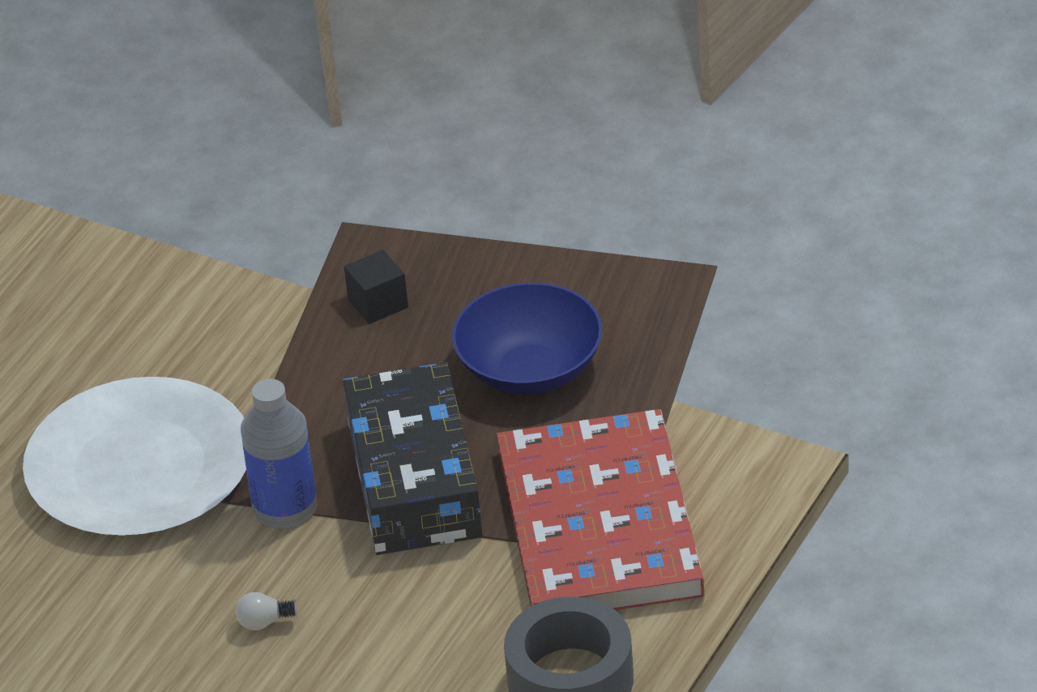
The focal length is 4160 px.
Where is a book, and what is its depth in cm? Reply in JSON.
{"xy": [600, 511], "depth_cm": 380.6}
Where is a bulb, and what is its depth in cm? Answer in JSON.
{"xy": [262, 610], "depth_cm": 373.7}
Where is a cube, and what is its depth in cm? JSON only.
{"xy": [376, 287], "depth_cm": 403.1}
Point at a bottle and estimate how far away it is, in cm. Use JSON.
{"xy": [278, 459], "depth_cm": 379.2}
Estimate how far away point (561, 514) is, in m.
3.806
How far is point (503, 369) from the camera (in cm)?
398.8
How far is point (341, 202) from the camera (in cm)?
517.6
